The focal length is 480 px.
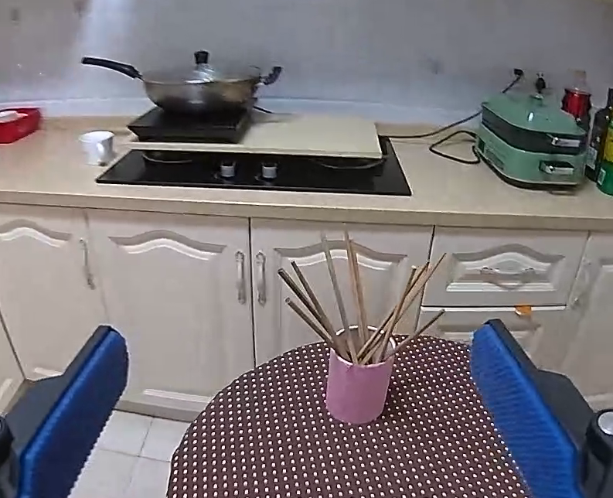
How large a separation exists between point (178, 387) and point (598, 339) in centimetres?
120.6

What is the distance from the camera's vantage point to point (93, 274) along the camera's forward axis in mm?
1127

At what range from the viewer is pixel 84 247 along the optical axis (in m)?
1.09

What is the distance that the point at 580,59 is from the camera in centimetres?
130.3

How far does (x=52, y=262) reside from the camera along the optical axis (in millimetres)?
1117

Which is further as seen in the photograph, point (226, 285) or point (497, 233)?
point (226, 285)

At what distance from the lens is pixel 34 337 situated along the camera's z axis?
4.142ft

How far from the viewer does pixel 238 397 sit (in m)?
0.63

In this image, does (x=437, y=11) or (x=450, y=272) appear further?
(x=437, y=11)

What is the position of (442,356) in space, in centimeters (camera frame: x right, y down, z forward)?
(21.1, 17.0, 71.4)

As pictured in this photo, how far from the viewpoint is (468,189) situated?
3.592 ft

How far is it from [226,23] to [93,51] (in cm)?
47.5

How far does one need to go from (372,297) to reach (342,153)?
1.116 ft

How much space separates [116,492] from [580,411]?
137.7cm

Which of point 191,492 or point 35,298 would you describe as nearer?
point 191,492

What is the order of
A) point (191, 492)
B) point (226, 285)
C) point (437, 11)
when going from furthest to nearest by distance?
point (437, 11), point (226, 285), point (191, 492)

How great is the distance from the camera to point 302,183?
1096mm

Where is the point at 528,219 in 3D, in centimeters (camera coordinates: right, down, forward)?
(49.6, -5.8, 98.6)

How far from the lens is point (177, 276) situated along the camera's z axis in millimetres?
1111

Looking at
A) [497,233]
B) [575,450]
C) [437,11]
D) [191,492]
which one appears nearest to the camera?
[575,450]

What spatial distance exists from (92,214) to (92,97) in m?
0.66

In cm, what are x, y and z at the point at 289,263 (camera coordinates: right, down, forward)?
(-3.8, 3.2, 107.2)

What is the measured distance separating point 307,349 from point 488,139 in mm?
824
